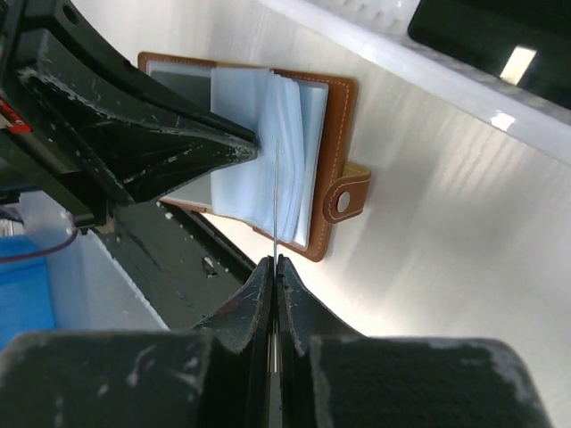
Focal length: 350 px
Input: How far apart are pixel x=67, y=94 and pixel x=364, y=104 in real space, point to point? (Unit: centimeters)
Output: 13.0 cm.
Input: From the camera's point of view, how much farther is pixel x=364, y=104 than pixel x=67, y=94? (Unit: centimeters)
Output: 3.8 cm.
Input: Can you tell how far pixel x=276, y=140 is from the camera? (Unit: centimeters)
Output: 20.2 cm.
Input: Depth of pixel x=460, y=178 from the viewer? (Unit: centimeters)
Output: 15.0 cm.
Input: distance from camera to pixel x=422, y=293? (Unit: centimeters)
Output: 17.2 cm.
